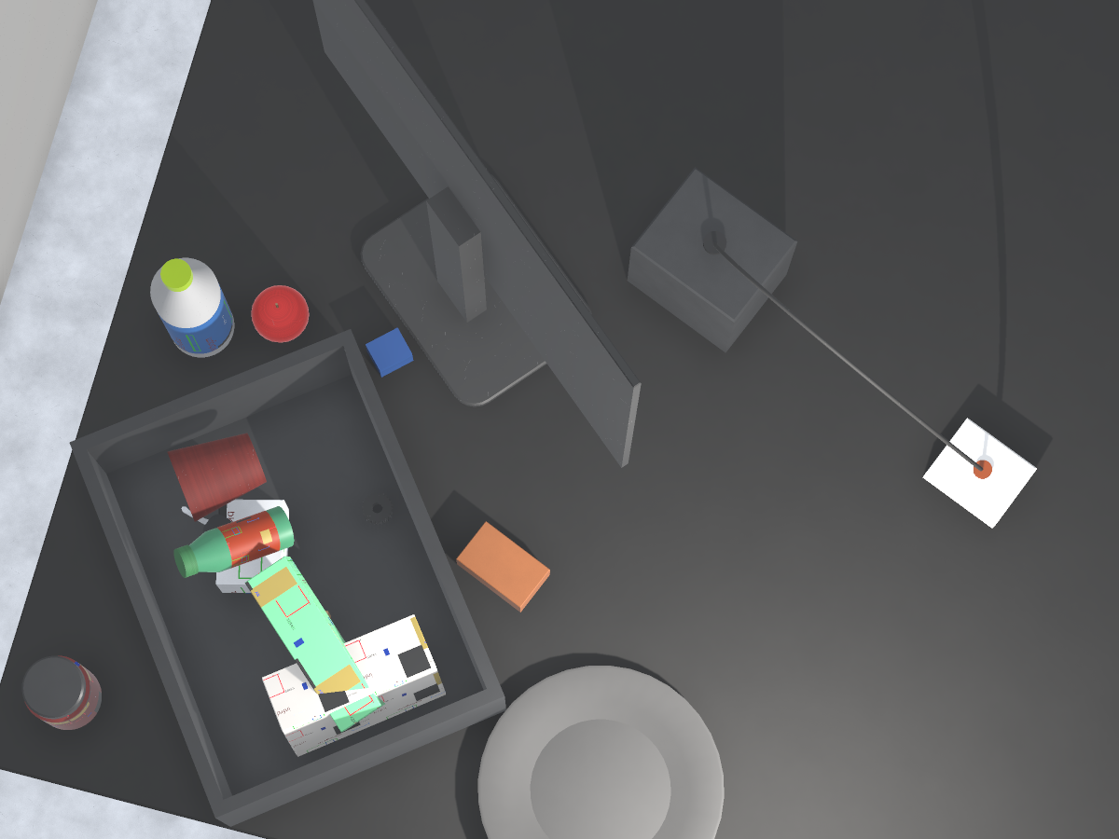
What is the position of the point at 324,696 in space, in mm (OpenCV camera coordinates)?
(-229, 271, 2436)

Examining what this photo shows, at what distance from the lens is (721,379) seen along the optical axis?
2.615 m

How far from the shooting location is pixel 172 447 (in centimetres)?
259.1

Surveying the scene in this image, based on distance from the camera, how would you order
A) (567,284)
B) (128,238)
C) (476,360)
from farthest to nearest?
1. (128,238)
2. (476,360)
3. (567,284)

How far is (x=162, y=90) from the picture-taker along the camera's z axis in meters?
3.320

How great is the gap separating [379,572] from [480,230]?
406mm

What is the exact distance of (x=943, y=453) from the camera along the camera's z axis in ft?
8.427

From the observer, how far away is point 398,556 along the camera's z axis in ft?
8.421

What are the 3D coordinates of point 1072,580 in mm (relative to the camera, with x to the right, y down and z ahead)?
(528, 166, 2569)

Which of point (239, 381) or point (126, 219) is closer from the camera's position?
point (239, 381)

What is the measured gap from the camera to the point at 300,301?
258.5 centimetres

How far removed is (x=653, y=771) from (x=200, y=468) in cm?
54.6

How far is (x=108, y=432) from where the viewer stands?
97.41 inches

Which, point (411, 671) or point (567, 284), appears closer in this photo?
point (567, 284)

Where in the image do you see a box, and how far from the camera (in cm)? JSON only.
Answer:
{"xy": [310, 638], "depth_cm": 244.2}

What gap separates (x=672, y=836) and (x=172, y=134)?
912 mm

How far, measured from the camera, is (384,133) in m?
2.531

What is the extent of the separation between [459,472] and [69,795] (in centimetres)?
83.3
